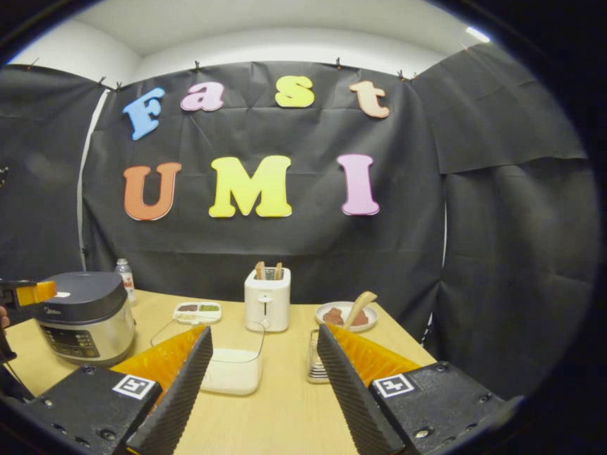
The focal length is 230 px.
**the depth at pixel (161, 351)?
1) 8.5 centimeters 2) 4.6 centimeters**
1

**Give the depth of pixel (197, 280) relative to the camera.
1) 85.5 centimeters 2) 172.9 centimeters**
1

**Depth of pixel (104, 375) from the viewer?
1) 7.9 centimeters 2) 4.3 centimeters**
2

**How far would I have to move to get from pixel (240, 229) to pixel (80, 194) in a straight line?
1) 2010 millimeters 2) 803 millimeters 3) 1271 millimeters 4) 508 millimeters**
2

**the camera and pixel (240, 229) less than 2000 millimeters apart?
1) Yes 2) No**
1

